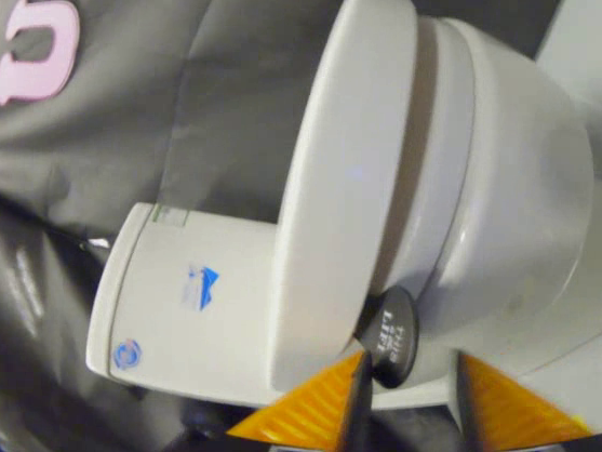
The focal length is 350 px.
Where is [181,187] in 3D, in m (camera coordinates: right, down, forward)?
(-0.285, -0.097, 0.791)

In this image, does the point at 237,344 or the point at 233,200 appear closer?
the point at 237,344

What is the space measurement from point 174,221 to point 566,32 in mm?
793

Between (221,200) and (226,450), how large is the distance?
765 millimetres

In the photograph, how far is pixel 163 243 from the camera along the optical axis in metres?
0.541

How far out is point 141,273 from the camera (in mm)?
499

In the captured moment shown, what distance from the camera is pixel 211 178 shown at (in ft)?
2.546

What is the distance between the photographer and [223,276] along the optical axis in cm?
51.5

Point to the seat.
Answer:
(441, 143)

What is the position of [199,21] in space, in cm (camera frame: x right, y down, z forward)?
(-23.2, -42.1, 54.4)

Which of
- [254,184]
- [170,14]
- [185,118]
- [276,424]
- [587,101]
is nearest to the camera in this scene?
[276,424]

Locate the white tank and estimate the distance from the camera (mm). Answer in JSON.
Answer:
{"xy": [187, 305], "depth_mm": 477}

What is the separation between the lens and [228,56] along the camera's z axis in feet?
1.951

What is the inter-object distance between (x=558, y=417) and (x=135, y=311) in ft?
1.660

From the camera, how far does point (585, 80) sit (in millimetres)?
374

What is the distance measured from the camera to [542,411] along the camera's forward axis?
0.246ft

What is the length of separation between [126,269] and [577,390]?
2.116 ft

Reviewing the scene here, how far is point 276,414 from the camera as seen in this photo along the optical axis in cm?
10.2

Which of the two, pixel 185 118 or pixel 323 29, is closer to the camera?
pixel 323 29
